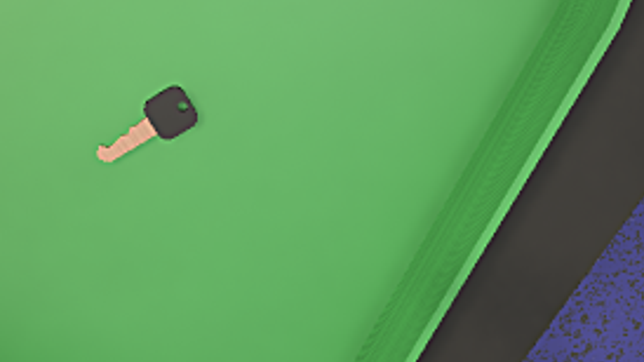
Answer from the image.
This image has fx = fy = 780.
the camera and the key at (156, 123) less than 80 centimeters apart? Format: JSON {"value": true}
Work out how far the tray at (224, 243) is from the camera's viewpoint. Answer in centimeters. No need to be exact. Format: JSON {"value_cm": 35}
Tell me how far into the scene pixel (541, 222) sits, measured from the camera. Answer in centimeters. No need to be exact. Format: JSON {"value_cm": 37}
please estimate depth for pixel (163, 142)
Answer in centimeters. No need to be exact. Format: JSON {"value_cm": 33}
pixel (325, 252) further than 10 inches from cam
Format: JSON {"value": true}
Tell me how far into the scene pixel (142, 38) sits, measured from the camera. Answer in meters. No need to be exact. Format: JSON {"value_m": 0.31}
